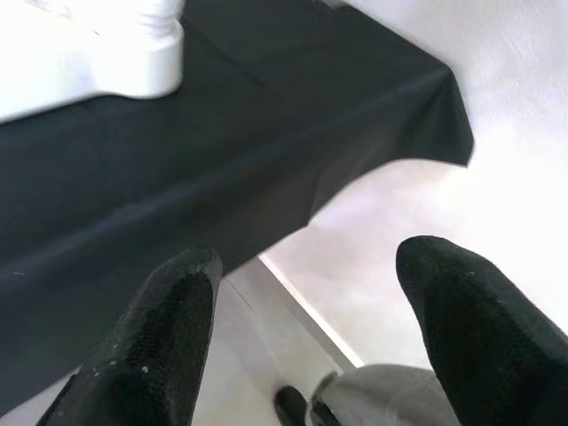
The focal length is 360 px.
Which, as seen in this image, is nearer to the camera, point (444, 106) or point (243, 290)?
point (444, 106)

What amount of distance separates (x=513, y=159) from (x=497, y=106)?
0.186 feet

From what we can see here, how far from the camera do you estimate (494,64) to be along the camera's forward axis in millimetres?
331

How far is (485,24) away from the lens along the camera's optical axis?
1.053ft

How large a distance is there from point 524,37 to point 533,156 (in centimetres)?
11.1

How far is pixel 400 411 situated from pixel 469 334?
253 mm

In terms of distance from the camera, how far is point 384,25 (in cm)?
37.3

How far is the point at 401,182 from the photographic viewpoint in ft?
1.52

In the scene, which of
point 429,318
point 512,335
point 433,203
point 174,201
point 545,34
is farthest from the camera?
point 433,203

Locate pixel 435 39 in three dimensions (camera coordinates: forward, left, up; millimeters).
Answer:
(351, -144, 171)

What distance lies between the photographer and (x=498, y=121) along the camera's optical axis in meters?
0.35

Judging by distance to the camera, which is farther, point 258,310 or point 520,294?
point 258,310

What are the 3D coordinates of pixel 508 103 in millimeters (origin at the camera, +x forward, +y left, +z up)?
(340, -209, 104)

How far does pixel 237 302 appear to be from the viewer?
2.761 feet

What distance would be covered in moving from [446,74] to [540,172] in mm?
137

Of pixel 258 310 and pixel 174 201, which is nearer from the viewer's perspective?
pixel 174 201

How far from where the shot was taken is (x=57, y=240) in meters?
0.15

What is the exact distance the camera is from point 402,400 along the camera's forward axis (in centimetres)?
28.5

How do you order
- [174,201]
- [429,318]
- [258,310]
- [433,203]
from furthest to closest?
[258,310], [433,203], [174,201], [429,318]

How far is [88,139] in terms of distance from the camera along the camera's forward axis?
0.606ft

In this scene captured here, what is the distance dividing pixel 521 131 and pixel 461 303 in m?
0.35

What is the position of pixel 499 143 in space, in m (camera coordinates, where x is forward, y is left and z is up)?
(0.361, -0.213, 0.070)

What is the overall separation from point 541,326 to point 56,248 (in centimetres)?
17.0
